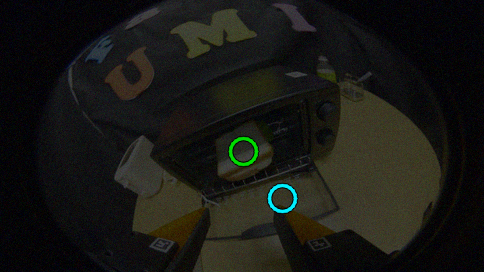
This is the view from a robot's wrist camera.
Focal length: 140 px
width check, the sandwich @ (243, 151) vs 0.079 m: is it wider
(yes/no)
Yes
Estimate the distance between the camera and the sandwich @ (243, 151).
About 0.244 m
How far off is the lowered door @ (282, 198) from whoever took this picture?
About 0.270 m
